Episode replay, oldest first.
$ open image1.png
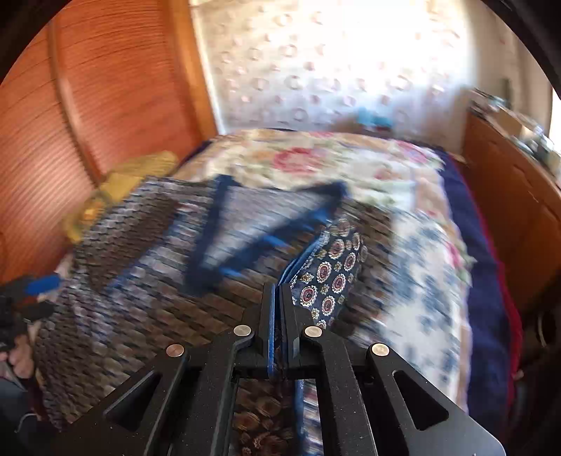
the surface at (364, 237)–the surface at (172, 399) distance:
255 mm
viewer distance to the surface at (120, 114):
687 mm
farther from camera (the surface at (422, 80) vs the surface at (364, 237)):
the surface at (422, 80)
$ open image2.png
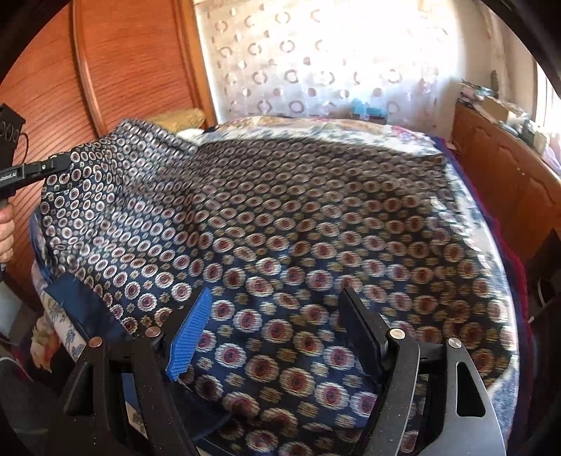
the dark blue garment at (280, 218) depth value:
193 mm
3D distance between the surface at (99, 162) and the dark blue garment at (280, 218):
345 mm
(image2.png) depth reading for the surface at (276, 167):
258 mm
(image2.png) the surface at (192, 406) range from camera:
90 mm
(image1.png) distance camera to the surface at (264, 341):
76 mm
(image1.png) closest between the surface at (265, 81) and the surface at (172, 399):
the surface at (172, 399)
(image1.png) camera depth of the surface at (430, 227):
250 mm
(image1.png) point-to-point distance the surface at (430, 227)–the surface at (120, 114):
1166 mm
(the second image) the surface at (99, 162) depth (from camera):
271 mm
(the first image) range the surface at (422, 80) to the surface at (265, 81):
1384 mm
